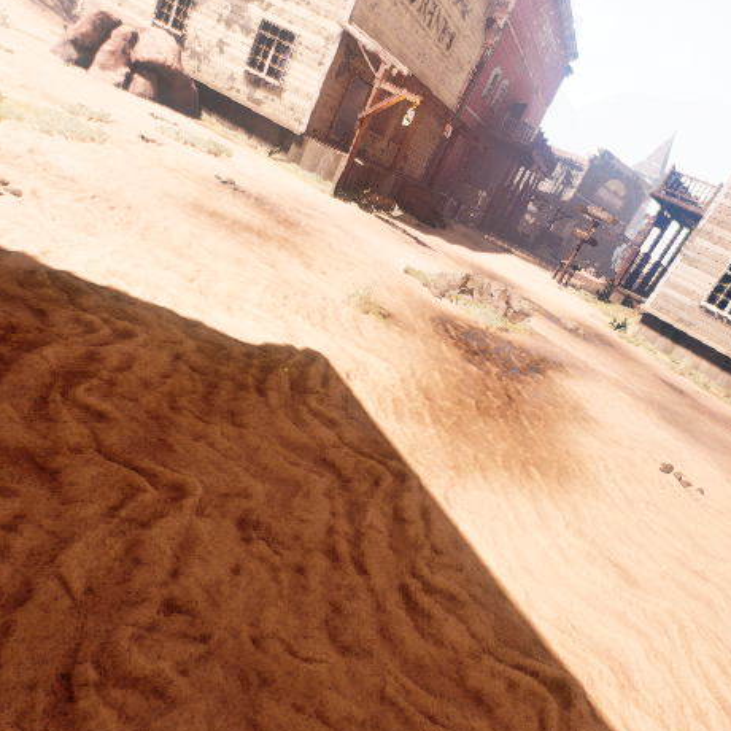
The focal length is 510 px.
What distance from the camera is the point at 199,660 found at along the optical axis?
1.85 metres

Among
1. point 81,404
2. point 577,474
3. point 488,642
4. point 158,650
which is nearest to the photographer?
point 158,650

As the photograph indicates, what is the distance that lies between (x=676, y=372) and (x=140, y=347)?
13.5 meters

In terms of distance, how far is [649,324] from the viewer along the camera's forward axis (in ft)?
51.4

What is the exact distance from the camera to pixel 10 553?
1910 mm

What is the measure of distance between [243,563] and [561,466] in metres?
3.21

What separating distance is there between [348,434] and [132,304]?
1828 millimetres

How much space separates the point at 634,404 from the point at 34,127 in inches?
362

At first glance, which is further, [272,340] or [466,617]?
[272,340]

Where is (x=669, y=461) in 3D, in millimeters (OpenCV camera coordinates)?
(3596, 1122, 5806)

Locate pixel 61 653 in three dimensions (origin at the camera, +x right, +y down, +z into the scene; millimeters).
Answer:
(-930, 882, 1713)

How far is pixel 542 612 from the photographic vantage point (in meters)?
2.72

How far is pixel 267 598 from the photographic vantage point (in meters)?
2.14

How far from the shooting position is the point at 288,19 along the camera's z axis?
14.2 m

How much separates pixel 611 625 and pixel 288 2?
16.8 metres

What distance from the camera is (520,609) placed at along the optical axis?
8.86 feet

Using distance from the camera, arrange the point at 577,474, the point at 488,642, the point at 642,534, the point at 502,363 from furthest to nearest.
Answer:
the point at 502,363 → the point at 577,474 → the point at 642,534 → the point at 488,642

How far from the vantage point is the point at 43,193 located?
191 inches

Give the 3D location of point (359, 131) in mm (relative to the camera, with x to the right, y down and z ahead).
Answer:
(-116, -5998, 12640)

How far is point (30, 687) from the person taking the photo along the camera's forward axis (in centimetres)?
161

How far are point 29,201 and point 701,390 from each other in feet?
45.6

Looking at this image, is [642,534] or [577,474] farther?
[577,474]
